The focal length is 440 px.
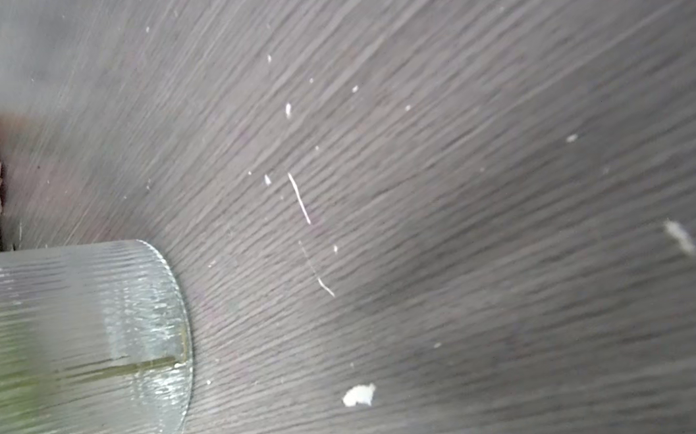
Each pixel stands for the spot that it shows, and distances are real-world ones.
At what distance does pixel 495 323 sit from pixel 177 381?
0.132 m

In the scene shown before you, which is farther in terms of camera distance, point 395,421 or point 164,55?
point 164,55

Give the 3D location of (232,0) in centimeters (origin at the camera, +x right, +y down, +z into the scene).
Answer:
(-3.8, -6.5, 15.5)

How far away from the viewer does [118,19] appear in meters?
0.212

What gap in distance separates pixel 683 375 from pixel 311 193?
0.312 ft

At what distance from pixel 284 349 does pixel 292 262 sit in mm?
27

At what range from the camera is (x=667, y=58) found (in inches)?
2.95

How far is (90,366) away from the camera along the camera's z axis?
0.154 metres

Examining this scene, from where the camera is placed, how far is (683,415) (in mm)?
70

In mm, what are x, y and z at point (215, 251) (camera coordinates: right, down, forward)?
(-49, 13, 164)

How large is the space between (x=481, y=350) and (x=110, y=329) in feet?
0.443

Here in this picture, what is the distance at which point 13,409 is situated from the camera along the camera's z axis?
138mm

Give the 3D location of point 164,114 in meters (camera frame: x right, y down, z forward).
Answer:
(-0.074, -0.038, 0.187)

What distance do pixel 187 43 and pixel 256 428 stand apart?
13.4 cm

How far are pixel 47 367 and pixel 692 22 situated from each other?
189mm

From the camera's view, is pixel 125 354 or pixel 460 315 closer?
pixel 460 315

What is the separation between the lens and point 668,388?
7.2 centimetres

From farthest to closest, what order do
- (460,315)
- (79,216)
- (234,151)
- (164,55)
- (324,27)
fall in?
(79,216), (164,55), (234,151), (324,27), (460,315)

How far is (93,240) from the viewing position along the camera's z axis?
0.794 feet

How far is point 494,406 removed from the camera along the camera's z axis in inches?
3.61

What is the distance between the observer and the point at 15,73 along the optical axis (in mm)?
325

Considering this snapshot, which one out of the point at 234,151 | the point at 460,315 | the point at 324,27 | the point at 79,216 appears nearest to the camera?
the point at 460,315

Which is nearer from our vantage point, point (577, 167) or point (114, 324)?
point (577, 167)
